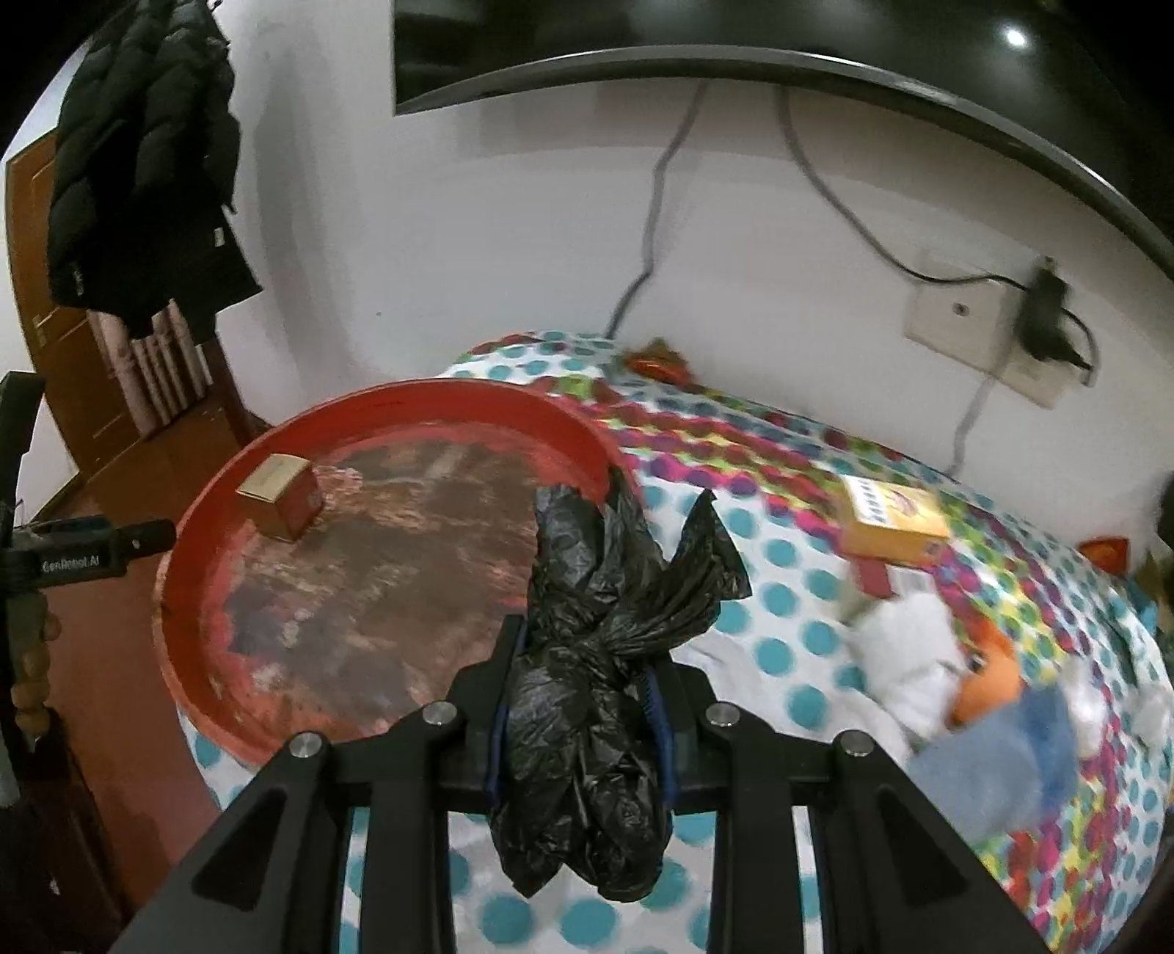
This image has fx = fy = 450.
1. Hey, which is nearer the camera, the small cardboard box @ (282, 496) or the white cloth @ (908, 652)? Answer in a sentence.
The white cloth is closer to the camera.
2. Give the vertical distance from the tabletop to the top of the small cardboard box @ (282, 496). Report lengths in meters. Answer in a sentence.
Its top is 0.047 meters up.
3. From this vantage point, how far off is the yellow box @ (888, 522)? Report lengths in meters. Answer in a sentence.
The depth is 0.248 meters.
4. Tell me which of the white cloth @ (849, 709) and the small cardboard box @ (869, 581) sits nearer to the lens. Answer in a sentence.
That's the white cloth.
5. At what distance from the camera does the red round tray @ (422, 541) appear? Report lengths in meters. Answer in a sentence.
The camera is 0.279 meters from the red round tray @ (422, 541).
